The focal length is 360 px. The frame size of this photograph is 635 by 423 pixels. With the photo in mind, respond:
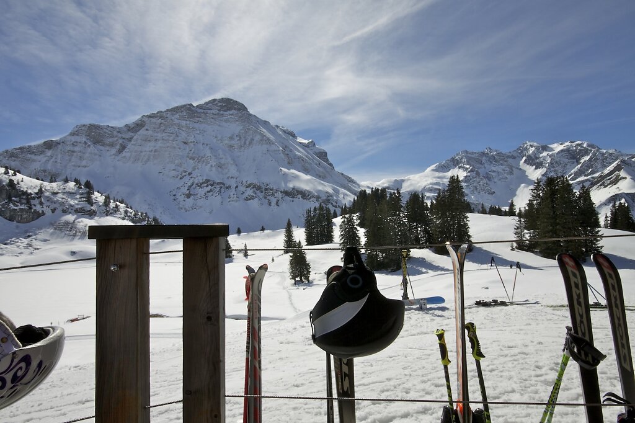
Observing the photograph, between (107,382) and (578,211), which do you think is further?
(578,211)

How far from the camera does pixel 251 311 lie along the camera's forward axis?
2564 mm

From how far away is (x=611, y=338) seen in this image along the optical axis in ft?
24.1

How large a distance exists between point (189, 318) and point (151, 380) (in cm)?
615

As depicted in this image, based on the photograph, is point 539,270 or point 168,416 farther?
point 539,270

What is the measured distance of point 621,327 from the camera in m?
2.79

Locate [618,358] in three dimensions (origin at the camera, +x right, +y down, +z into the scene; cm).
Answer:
(229, 111, 276)

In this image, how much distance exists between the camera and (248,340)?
2.63 metres

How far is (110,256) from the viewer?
1.85 metres

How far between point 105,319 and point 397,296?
2153 cm

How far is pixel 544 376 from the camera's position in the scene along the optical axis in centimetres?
544

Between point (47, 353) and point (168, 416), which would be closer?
point (47, 353)

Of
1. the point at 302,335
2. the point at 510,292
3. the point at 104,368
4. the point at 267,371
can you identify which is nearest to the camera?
the point at 104,368

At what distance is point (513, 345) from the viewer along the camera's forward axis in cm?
719

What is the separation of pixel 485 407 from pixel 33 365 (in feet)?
10.6

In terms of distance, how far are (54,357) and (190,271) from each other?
2.17ft

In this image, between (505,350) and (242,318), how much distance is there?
15533 mm

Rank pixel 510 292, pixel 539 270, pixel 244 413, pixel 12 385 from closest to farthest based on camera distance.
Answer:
pixel 12 385
pixel 244 413
pixel 510 292
pixel 539 270

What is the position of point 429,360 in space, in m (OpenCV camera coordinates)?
(1.98, 2.64, 6.43)

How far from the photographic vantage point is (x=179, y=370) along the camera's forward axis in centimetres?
720

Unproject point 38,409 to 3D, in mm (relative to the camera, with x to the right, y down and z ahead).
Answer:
(-4564, 3244, 5957)

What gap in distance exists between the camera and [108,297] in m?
1.83

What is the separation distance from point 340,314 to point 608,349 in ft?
24.5
